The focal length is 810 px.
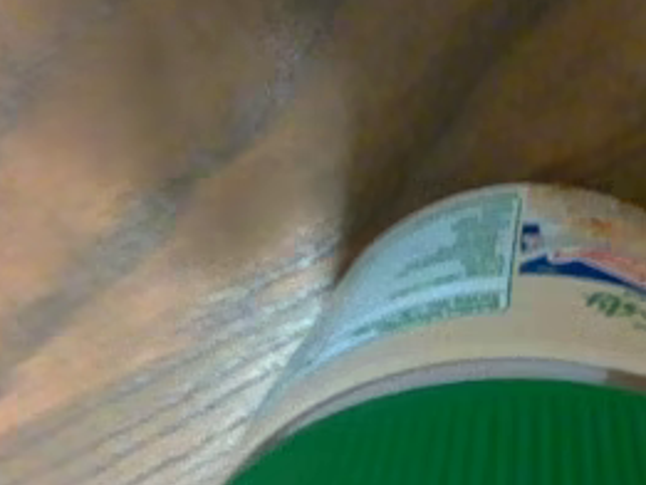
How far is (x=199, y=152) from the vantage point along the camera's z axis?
123 mm

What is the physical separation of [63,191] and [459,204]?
0.198 feet

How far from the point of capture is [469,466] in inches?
2.31

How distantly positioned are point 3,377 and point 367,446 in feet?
0.320

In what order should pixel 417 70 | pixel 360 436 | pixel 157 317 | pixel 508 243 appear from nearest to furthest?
pixel 360 436, pixel 508 243, pixel 417 70, pixel 157 317

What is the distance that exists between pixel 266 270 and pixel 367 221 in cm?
1.8

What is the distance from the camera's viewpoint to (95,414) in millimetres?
143

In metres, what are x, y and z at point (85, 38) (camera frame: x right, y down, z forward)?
(-0.032, -0.028, 0.122)

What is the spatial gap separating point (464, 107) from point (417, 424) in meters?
0.059

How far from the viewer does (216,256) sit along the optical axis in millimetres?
128

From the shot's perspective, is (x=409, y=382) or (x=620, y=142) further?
(x=620, y=142)

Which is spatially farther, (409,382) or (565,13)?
(565,13)

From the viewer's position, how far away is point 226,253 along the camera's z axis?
0.128 meters

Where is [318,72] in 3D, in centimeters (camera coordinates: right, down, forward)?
(0.0, -2.3, 11.5)

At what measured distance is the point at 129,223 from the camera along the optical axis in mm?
130

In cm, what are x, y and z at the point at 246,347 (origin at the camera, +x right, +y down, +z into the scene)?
(-1.2, 1.7, 13.2)

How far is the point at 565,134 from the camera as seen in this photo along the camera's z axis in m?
0.109

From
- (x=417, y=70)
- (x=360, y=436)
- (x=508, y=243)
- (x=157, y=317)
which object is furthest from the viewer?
(x=157, y=317)

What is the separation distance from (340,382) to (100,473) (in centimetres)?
8.6

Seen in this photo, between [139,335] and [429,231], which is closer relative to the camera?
[429,231]

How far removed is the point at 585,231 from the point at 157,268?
6.8cm

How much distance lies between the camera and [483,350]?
0.071 m

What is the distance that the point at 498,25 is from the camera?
4.21 inches
